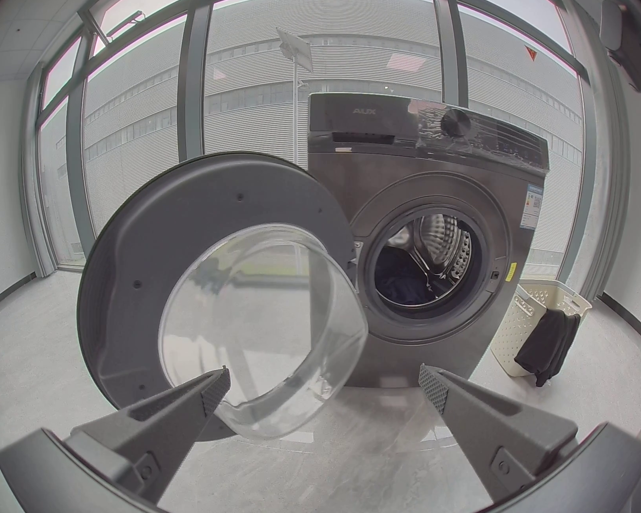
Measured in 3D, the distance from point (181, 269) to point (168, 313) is 4.7 cm.
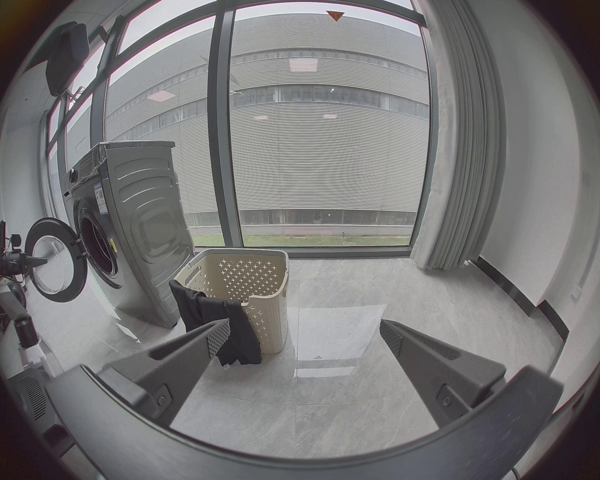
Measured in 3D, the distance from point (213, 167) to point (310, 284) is 92.5 cm.
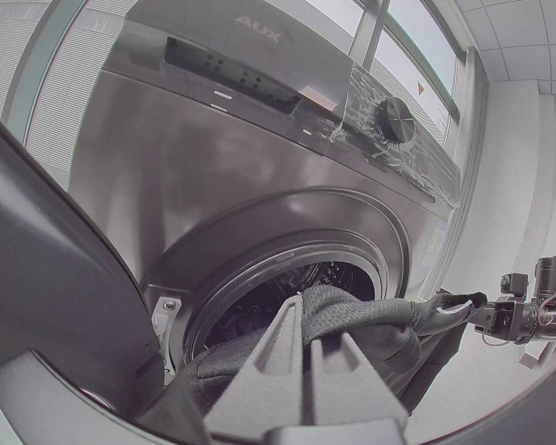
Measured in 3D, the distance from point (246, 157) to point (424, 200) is 29.2 cm.
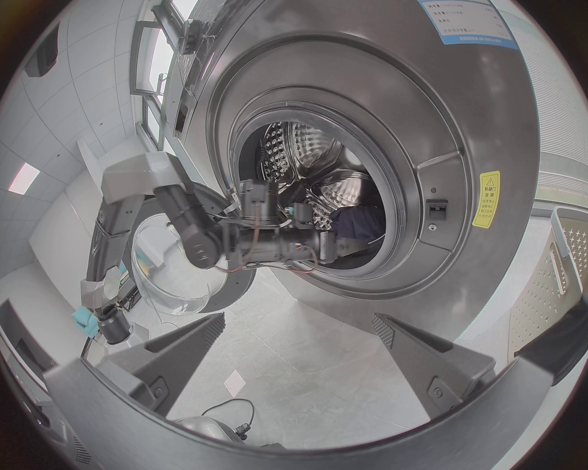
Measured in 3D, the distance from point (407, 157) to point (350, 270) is 21.6 cm.
